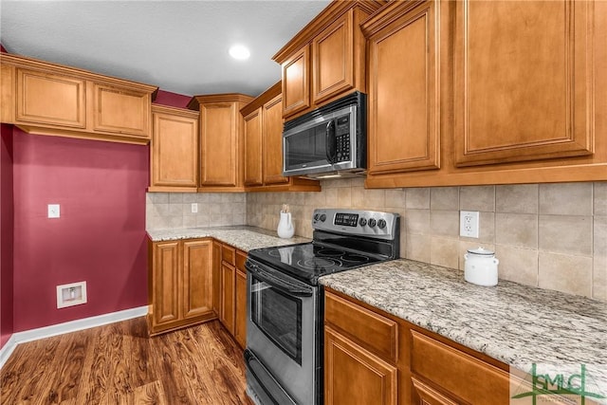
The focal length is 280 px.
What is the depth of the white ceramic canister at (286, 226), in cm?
252.0
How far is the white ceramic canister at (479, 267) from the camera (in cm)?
115.9
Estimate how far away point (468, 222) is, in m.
1.35
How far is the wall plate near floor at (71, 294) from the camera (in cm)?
264.8
